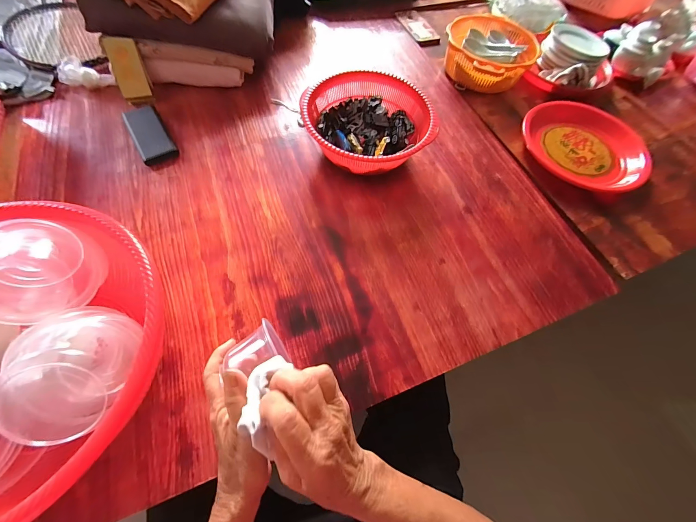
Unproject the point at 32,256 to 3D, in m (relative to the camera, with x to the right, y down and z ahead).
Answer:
(-0.379, -0.006, 0.356)

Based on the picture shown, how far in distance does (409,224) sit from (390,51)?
54.5 cm

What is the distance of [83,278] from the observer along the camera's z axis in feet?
1.188

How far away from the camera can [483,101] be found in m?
0.703

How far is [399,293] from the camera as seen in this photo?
1.548 feet

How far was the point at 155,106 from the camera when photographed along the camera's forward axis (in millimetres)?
609

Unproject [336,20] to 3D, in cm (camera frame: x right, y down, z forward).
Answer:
(-3.3, -66.9, 82.3)

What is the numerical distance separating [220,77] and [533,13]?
829 millimetres

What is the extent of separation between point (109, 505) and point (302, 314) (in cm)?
30.3

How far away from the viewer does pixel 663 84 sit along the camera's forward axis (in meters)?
0.845

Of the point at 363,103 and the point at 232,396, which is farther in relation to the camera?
the point at 363,103

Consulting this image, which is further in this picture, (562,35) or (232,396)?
(562,35)

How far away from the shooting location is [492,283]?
486 millimetres

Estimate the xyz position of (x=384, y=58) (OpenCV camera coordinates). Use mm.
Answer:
(95, -524, 767)

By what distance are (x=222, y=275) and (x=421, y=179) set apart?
40.2cm

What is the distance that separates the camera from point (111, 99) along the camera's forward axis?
63.6 centimetres

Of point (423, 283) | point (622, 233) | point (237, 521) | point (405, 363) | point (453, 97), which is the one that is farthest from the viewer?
point (453, 97)

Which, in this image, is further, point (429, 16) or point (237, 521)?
point (429, 16)

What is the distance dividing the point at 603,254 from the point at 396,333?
1.324 feet

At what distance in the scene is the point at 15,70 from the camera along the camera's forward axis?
615 mm

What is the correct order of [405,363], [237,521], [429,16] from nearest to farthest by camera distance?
1. [237,521]
2. [405,363]
3. [429,16]

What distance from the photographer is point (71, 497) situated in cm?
33.3

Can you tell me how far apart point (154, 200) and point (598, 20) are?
1.359m
